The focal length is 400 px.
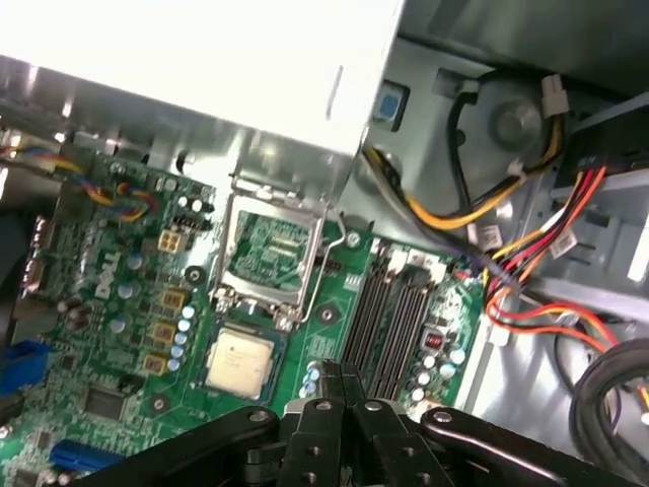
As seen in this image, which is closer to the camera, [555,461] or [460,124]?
[555,461]

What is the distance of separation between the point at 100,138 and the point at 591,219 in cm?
27.4

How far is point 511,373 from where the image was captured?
0.23m

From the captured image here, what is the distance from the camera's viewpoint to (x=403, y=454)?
0.277ft

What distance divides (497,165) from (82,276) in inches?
9.40

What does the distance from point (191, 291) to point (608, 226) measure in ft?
0.77

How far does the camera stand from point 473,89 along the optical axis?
21.8cm

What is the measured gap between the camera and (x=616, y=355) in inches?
6.68

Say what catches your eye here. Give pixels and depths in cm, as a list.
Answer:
- motherboard (122, 304): 22.0 cm

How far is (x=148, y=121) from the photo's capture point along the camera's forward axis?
107 mm

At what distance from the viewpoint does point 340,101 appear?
0.07 m

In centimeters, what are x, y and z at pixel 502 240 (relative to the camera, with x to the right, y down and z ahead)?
(10.2, -0.6, 22.7)

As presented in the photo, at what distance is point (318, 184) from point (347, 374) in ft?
0.22

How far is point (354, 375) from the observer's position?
0.14m

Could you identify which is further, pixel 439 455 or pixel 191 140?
pixel 191 140

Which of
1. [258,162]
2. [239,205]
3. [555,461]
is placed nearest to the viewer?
[555,461]

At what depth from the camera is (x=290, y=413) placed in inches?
4.62

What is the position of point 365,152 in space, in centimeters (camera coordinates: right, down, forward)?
(2.1, -4.9, 20.0)
